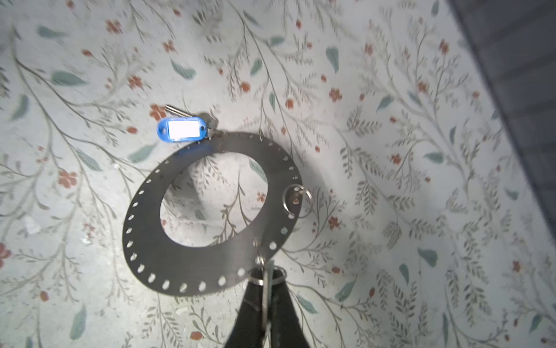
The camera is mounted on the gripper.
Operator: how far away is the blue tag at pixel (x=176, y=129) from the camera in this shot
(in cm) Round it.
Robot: ~18 centimeters
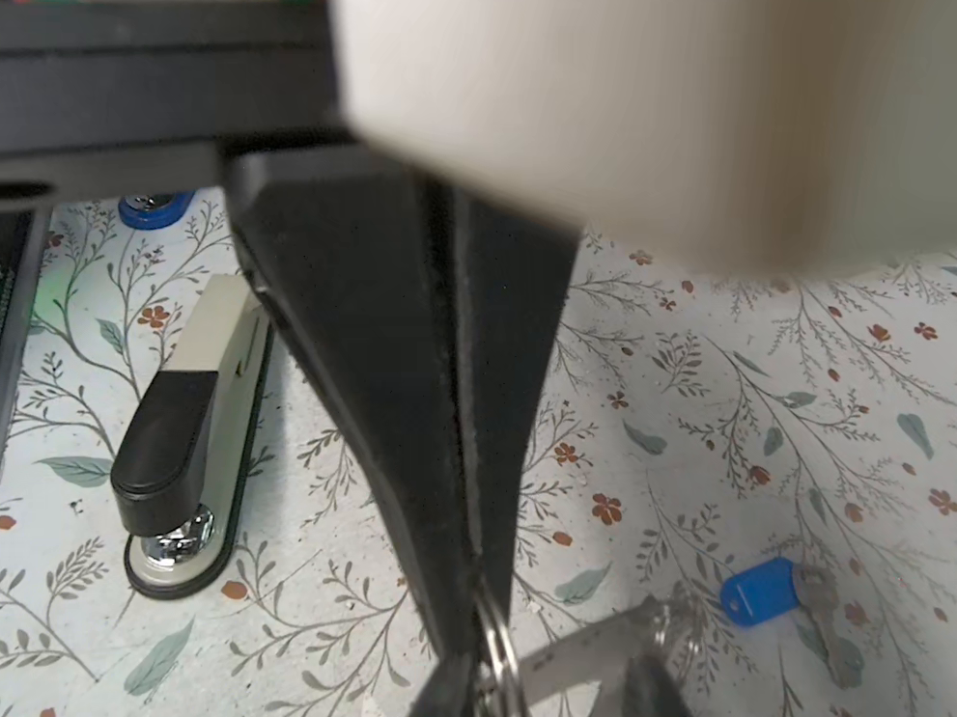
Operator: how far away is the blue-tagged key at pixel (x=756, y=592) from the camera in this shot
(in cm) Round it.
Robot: ~31 centimeters
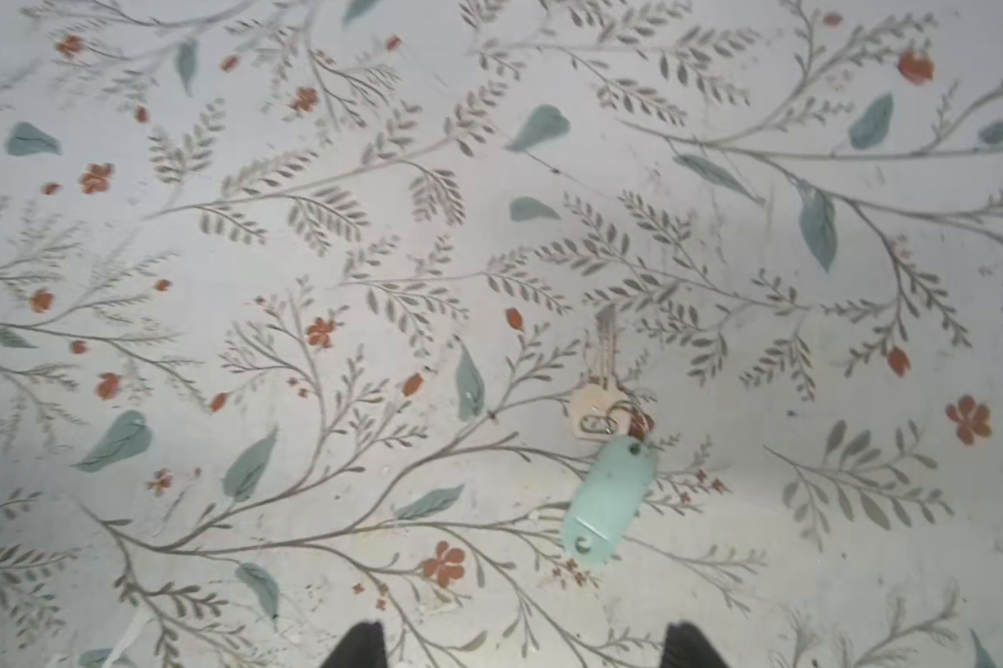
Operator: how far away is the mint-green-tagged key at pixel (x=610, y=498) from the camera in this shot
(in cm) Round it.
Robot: ~21 centimeters
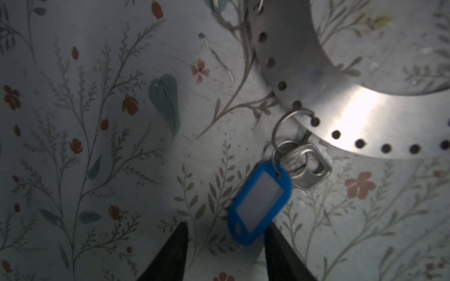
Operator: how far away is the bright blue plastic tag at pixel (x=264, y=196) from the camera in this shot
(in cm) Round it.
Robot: ~8 centimeters
